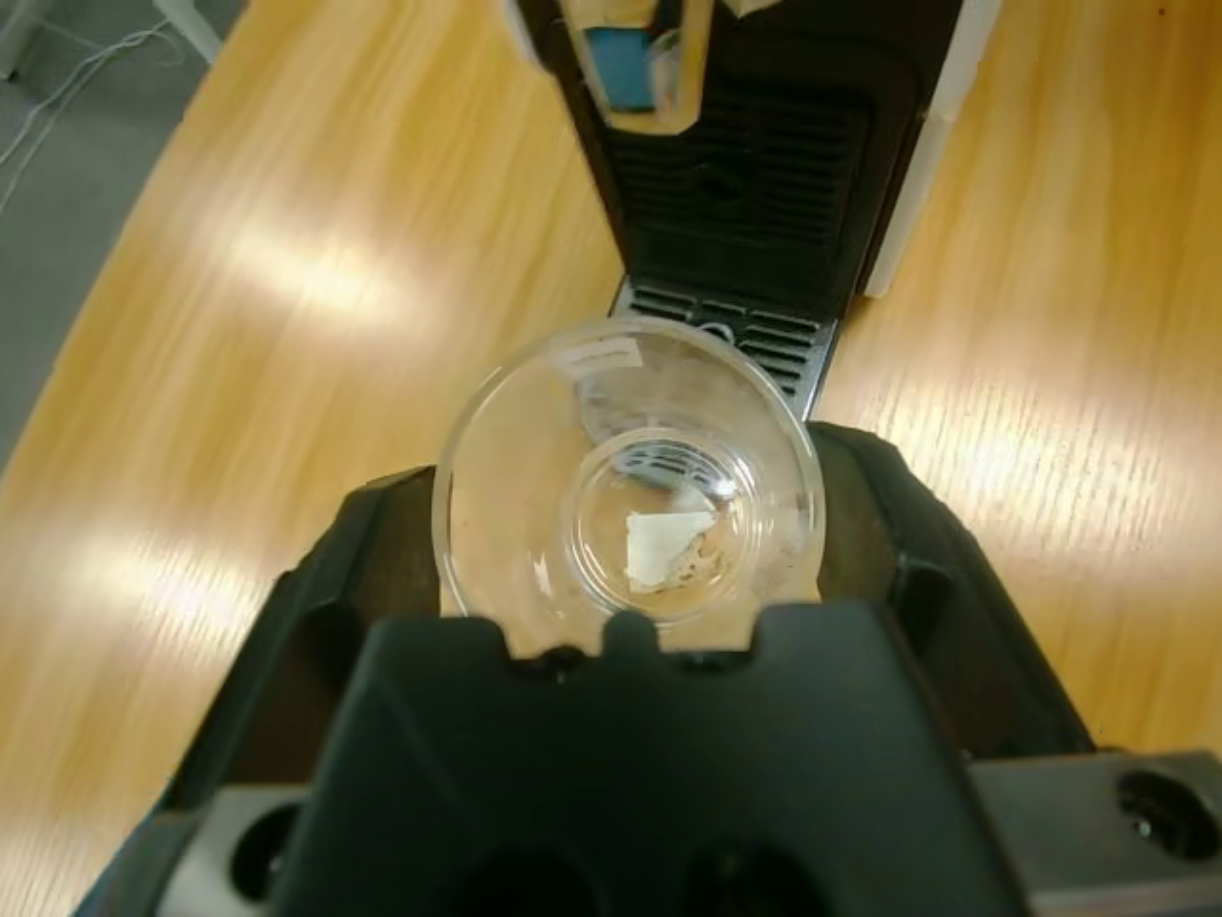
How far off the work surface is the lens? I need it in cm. roughly 21.9 centimeters
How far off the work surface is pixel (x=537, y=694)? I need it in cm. roughly 17.1 centimeters
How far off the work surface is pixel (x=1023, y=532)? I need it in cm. roughly 0.0 centimeters
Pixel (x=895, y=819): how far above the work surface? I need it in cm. roughly 17.2 centimeters
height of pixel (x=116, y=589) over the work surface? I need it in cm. roughly 0.0 centimeters
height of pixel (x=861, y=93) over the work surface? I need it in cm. roughly 11.4 centimeters
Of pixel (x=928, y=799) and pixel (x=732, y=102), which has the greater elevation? pixel (x=928, y=799)
